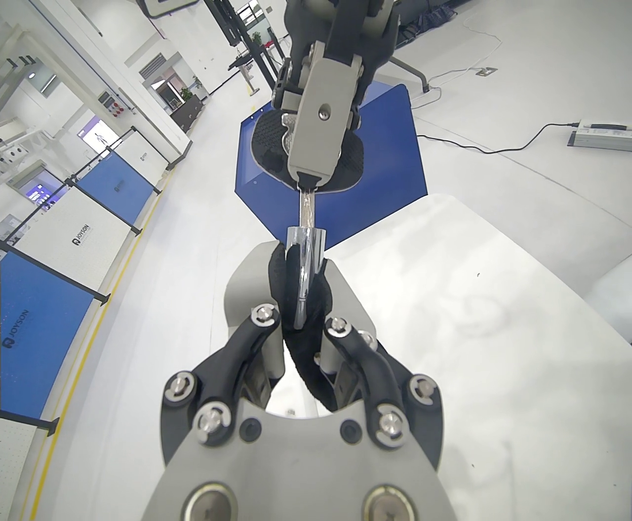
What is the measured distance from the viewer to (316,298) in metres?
0.11

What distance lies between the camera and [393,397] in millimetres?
67

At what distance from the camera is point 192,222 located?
2.89m

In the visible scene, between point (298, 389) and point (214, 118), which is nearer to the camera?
point (298, 389)

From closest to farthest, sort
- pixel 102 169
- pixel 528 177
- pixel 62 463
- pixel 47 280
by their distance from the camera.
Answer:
pixel 528 177 → pixel 62 463 → pixel 47 280 → pixel 102 169

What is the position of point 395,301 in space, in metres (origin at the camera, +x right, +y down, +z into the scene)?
(0.165, 0.066, 0.419)

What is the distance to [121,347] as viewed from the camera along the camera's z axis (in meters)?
2.02

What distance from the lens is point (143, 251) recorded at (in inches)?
126.51

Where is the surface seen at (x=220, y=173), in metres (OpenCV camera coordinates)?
(-1.214, -1.352, 3.458)

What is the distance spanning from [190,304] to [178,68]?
6830 millimetres

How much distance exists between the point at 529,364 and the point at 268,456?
0.38m

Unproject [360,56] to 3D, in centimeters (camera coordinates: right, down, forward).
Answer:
(2.3, -8.4, 9.1)

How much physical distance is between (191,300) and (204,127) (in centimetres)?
603.2

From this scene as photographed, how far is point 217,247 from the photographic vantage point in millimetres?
2179

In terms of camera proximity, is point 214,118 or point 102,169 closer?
point 102,169

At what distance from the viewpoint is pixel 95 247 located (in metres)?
3.03

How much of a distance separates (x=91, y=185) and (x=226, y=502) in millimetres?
4722

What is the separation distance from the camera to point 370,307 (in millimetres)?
437

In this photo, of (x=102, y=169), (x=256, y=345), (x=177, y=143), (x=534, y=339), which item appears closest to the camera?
(x=256, y=345)

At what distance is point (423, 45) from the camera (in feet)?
8.74

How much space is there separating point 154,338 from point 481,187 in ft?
7.93

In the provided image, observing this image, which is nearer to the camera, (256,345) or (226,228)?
(256,345)

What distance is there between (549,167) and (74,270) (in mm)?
4262
